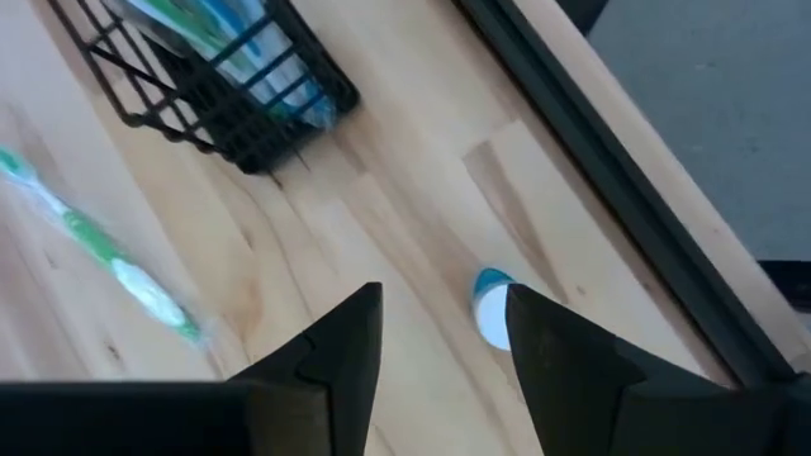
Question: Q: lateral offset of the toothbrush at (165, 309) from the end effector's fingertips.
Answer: 16.2 cm to the left

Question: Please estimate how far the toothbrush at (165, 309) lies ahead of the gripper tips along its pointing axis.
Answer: about 12.6 cm

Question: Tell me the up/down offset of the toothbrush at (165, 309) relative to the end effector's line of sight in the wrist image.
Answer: 8.2 cm down

